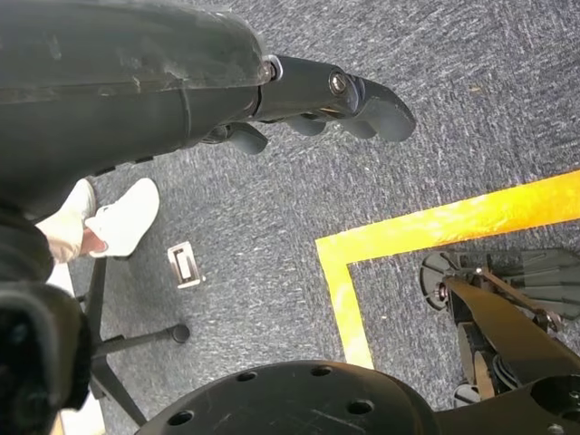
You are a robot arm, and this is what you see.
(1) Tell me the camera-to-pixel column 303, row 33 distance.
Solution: About 563 mm
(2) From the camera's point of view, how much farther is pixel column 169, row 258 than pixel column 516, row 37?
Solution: About 471 mm
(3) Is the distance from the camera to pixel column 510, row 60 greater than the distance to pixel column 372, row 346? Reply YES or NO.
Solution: NO
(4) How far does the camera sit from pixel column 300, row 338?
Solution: About 697 mm
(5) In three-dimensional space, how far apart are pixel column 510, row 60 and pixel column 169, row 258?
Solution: About 737 mm
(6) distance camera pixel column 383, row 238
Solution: About 554 mm
